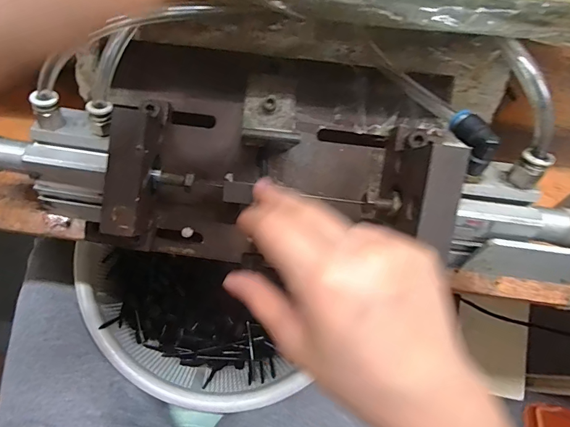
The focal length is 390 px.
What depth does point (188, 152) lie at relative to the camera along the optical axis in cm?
27.4

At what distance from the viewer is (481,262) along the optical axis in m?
0.265

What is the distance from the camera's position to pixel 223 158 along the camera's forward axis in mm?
277

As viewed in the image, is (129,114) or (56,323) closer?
(129,114)

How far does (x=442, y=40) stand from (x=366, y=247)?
20.7cm

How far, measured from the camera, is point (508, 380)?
868 mm

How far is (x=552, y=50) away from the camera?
1.254ft

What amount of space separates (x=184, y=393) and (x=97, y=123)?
1.142 ft

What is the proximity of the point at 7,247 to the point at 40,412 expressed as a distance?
73.1cm

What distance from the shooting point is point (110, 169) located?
0.678ft

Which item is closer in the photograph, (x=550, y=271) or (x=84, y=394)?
(x=550, y=271)

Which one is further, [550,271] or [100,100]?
[550,271]

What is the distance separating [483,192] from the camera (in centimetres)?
24.4

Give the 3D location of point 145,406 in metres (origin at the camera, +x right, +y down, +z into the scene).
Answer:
(-0.162, 0.224, 0.423)

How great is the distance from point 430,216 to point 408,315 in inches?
3.06

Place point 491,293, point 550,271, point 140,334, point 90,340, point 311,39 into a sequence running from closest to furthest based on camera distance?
point 550,271 → point 311,39 → point 491,293 → point 90,340 → point 140,334

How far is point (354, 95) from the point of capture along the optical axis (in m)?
0.290

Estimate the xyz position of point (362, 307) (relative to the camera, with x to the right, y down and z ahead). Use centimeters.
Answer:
(3.0, 3.8, 16.3)

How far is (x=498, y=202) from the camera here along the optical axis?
0.816ft

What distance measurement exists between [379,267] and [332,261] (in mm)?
20

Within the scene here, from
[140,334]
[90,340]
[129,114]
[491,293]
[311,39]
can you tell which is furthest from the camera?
[140,334]

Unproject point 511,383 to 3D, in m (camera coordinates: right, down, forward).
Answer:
(0.446, 0.348, 0.867)

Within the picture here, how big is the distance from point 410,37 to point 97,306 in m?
0.421
